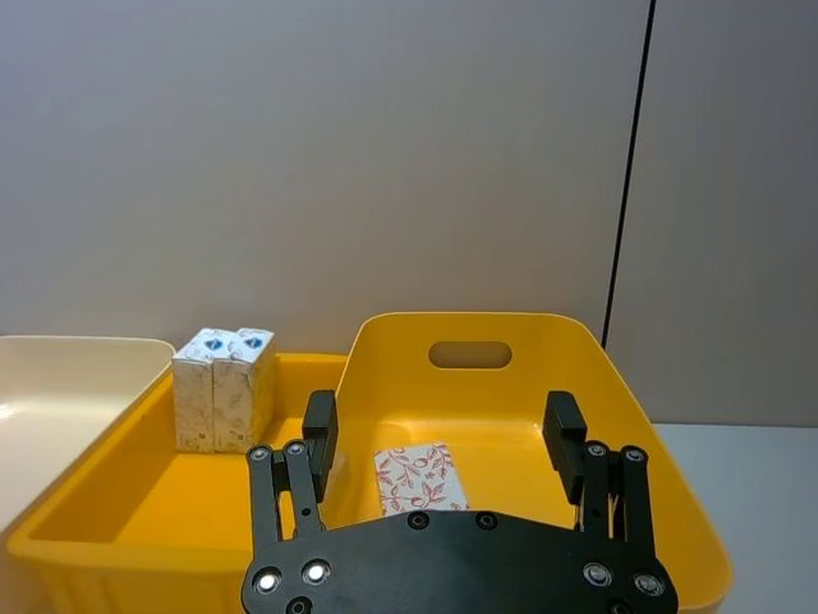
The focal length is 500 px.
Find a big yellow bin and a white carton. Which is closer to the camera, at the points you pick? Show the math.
Big yellow bin: at (143, 531), depth ≈ 38.0 cm
White carton: at (243, 374), depth ≈ 42.5 cm
Compare the depths: 38.0 < 42.5
Answer: big yellow bin
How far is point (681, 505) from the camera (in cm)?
26.6
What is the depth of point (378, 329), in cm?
47.0
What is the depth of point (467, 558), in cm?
11.3
